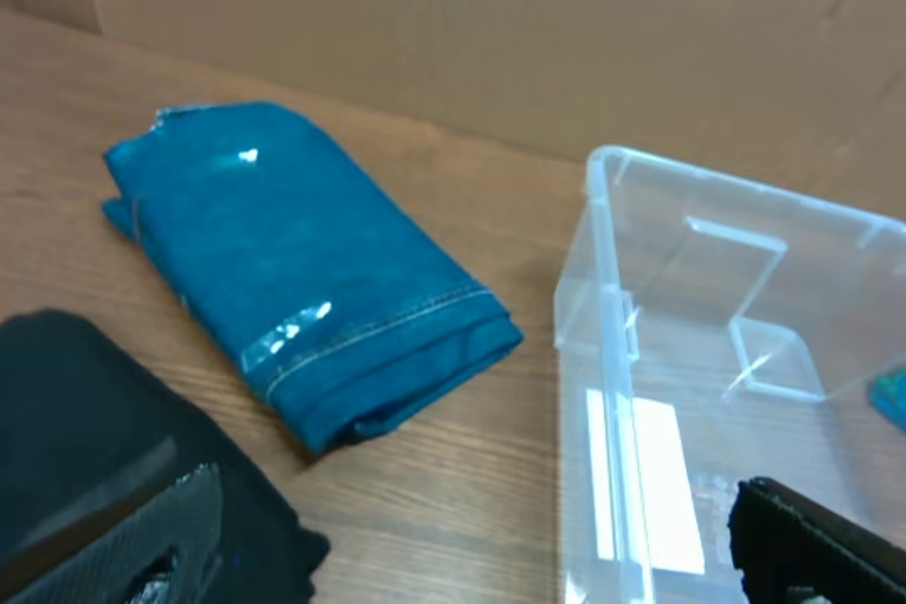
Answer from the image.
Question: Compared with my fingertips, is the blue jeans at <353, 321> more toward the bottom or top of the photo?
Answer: top

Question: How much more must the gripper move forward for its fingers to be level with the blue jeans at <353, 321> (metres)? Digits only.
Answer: 0.247

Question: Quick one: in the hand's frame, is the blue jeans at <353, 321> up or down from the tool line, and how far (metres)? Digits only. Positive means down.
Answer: 0.097

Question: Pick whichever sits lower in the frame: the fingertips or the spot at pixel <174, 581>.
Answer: the spot at pixel <174, 581>

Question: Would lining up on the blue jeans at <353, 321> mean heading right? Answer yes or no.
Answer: no

